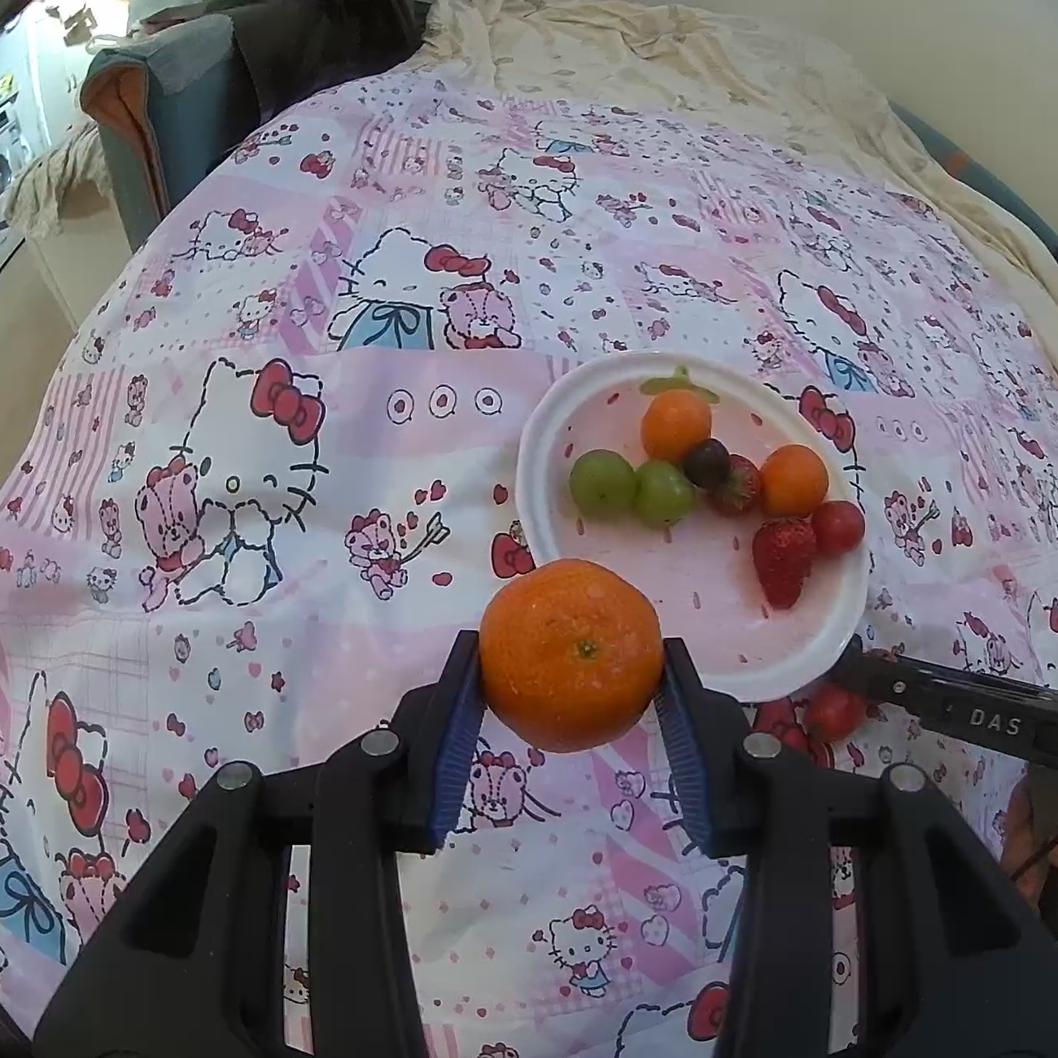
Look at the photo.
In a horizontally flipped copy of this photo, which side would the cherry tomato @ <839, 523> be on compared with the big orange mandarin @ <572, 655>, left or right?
left
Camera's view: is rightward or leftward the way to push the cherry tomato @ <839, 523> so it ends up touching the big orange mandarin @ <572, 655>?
leftward
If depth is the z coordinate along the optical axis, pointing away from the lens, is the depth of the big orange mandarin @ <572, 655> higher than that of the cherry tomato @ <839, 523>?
no
